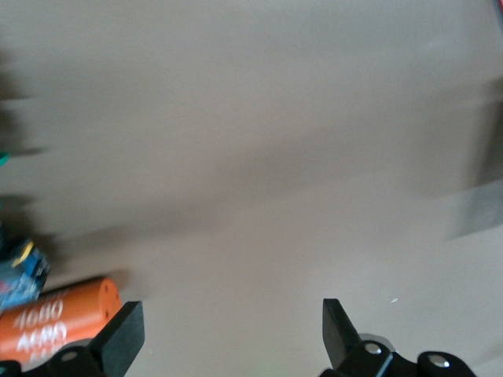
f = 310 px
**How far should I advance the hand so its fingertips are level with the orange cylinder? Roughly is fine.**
Around 0.07 m

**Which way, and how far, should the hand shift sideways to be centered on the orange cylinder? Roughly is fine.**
0.14 m left

